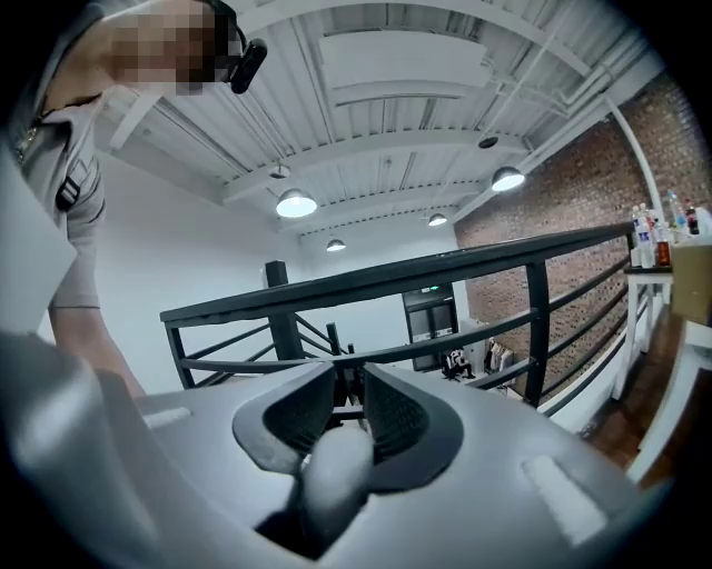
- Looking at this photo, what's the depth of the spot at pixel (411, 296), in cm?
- Around 582.5 cm.
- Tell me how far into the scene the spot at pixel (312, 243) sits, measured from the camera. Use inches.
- Around 232.5 in.
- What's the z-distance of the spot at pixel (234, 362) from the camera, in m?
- Around 0.486 m.
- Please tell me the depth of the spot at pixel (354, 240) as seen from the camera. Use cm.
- Around 577.8 cm.
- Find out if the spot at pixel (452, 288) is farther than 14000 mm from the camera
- Nope.
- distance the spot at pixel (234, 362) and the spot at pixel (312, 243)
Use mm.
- Around 5750 mm.
